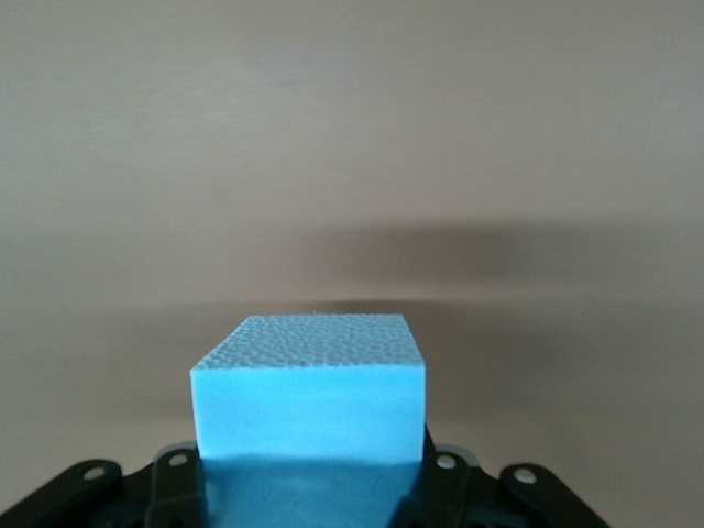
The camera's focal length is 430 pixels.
Question: distance from camera to the blue block at (308, 396)? [m] Leave out the unit.
Answer: 0.108

Question: distance from camera to point (251, 231)? [m] Leave out the unit.
Answer: 0.215

Question: distance from camera to point (327, 428)? [m] Leave out the unit.
Answer: 0.109

Question: distance from camera to point (545, 382)? [m] Leave out the unit.
Answer: 0.226

Question: distance from camera to point (25, 57)? [m] Leave out the unit.
Answer: 0.201

